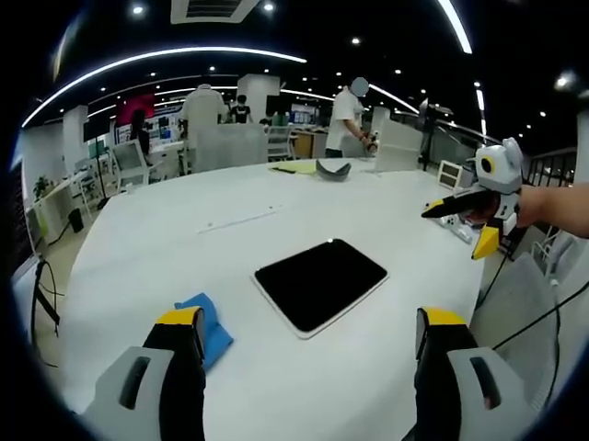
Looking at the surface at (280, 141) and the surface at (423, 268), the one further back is the surface at (280, 141).
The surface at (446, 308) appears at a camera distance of 284 millimetres.
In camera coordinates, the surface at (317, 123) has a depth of 5996 millimetres.
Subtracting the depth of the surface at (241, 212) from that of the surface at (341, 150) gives 1029 millimetres.
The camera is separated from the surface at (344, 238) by 481 millimetres.
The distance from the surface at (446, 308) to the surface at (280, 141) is 3285 millimetres.
